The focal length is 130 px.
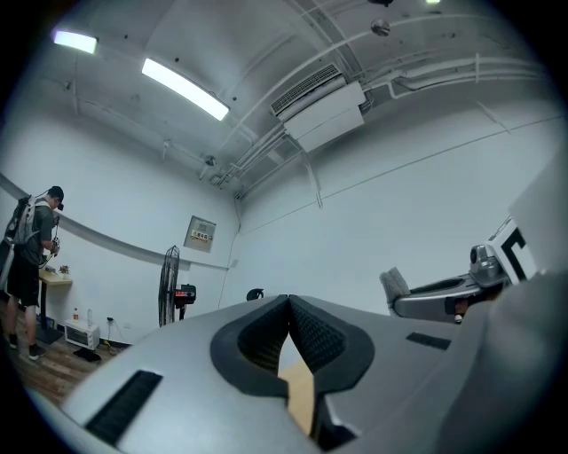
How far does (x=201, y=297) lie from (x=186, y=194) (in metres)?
1.723

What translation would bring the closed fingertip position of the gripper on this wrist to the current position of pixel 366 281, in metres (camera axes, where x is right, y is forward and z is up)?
(0.642, 0.851, -0.391)

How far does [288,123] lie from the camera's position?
1.362m

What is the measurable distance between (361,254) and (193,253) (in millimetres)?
2283

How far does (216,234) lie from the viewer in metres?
2.260

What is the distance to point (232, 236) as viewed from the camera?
2.469 meters

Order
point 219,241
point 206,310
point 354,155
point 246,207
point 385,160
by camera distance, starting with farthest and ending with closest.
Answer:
point 246,207 → point 219,241 → point 206,310 → point 354,155 → point 385,160

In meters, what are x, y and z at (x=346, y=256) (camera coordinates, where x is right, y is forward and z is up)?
(0.546, 1.147, -0.269)

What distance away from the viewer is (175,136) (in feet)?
5.145

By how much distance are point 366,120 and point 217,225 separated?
9.839ft

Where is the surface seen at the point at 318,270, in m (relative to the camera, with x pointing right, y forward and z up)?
(0.315, 1.280, -0.435)

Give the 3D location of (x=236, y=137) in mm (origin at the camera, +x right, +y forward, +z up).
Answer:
(-797, 1845, 1434)

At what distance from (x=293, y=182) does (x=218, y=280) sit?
2.024 metres

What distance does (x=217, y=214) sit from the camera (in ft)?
7.763

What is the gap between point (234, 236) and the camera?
2511mm

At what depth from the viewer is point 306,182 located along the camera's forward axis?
1.808 m

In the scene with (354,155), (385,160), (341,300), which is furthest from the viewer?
(354,155)

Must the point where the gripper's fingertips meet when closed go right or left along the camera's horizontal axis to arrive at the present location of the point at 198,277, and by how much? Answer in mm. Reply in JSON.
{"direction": "left", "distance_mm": 1389}

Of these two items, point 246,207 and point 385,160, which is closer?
point 385,160

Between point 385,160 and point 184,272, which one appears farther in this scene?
point 184,272

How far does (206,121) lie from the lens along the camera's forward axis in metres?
1.520

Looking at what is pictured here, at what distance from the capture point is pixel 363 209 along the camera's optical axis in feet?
3.886

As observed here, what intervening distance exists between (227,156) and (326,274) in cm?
240.3

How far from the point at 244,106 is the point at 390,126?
1992mm

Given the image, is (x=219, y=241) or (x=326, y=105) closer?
(x=326, y=105)

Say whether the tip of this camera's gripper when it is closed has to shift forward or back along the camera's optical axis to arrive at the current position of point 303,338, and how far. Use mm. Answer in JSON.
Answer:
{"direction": "back", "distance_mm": 29}

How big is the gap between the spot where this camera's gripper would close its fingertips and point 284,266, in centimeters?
151.3
